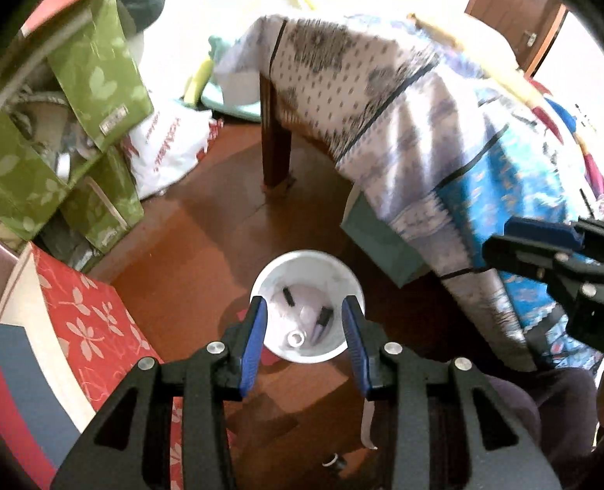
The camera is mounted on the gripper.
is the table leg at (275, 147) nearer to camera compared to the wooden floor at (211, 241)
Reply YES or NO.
YES
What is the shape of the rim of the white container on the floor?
The rim is round.
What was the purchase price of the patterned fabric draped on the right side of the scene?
The price of the fabric cannot be determined from the photo.
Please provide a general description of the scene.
The photo shows a cluttered indoor area with a reddish-brown floor, viewed from above with dark gripper jaws in the foreground. A white container holding a few small items stands on the floor near the centre. Green and red patterned storage items are on the left, and patterned fabric is draped on the right.
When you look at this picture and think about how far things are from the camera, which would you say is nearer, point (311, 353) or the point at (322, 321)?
point (311, 353)
